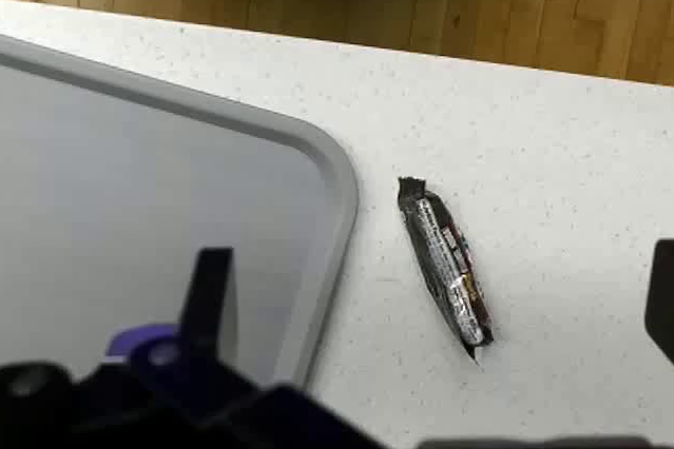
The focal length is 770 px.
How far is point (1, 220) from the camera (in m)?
0.52
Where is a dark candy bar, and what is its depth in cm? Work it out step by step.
Pixel: (439, 240)
Endpoints: (416, 179), (477, 348)
Size in pixels = sqrt((477 - 416)**2 + (348 - 179)**2) = 180 px
True size ~ 12.6 cm
Distance from the camera = focal length * true size / size in pixels = 770 * 12.6 / 180 = 53.9 cm
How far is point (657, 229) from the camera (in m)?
0.56
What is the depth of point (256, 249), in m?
0.54
